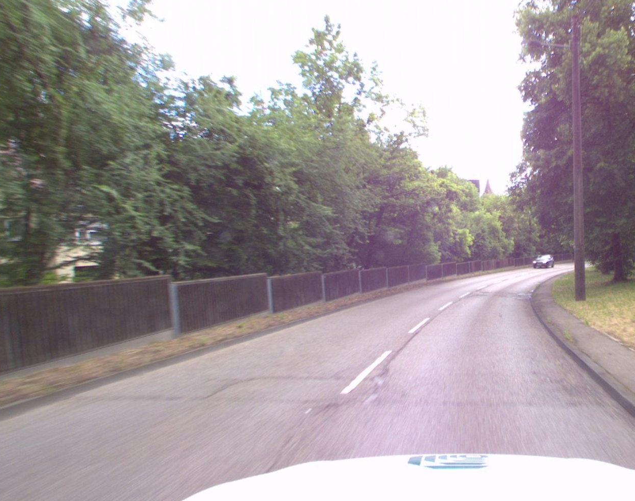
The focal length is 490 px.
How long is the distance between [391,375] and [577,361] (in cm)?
304

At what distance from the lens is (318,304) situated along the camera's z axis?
16.9 meters

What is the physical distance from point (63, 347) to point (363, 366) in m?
4.02

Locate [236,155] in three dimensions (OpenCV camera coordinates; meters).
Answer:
(-2.37, -3.00, 17.18)

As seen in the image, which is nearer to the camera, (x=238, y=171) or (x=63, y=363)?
(x=63, y=363)

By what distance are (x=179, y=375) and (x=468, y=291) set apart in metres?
20.1

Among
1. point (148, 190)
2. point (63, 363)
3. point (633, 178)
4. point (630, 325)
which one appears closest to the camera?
point (63, 363)

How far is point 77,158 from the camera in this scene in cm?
1815

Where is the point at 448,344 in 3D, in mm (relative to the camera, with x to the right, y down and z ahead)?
(2629, 1857, 9479)

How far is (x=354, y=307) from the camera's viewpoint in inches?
719

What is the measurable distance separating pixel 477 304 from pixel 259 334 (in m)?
9.83

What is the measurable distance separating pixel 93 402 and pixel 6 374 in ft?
3.84

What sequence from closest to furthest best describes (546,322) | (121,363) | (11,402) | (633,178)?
1. (11,402)
2. (121,363)
3. (546,322)
4. (633,178)

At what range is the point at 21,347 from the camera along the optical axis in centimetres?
709

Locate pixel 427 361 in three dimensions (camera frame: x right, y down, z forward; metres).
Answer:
(1.80, 1.79, 7.79)

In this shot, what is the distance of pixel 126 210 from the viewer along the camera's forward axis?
58.3 ft

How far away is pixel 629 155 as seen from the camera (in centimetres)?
1959

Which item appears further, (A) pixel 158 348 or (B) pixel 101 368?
(A) pixel 158 348

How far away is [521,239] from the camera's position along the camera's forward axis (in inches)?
2411

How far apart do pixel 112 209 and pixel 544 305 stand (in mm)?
14443

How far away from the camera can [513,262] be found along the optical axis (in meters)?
54.4

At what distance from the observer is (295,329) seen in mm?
12935
